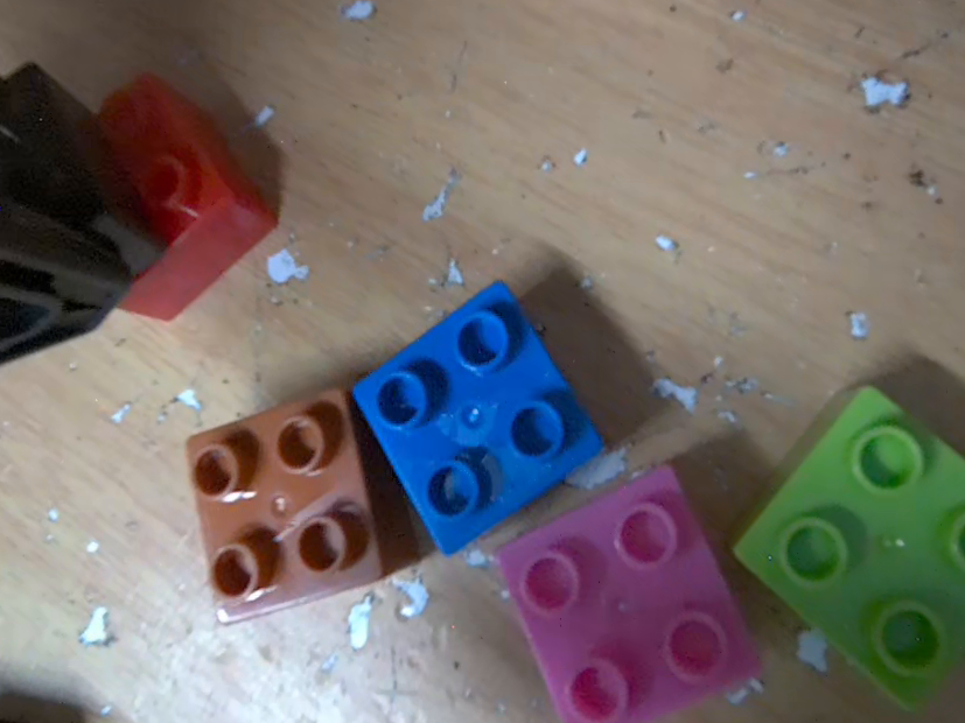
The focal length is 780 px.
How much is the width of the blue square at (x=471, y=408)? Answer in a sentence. Side to side, the width of the blue square at (x=471, y=408) is about 0.031 meters.
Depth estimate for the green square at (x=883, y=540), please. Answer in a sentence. The range from the camera to the green square at (x=883, y=540) is 0.113 meters.
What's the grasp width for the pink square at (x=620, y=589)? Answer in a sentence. A grasp on the pink square at (x=620, y=589) requires a jaw opening of about 0.031 meters.
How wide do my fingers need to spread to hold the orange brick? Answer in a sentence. The width of the orange brick is 0.031 meters.
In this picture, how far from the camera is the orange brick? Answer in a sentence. In this image, the depth of the orange brick is roughly 0.128 meters.
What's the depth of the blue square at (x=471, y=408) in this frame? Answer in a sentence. Seen from the camera, the blue square at (x=471, y=408) lies at a depth of 0.128 meters.
